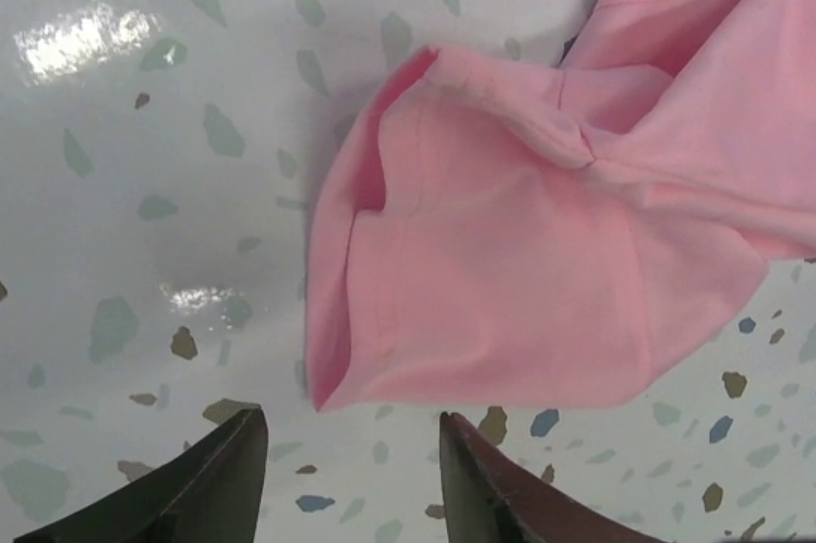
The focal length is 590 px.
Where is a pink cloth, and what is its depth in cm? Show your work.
Position in the image: (534, 233)
Edges: (579, 38), (579, 405)
Size in the image = 405 - 38 = 367 px
True size ~ 14.2 cm
Depth = focal length * true size / size in the image = 590 * 14.2 / 367 = 22.8 cm
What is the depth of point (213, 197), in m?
0.183
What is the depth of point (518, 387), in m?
0.241
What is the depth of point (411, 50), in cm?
18.0
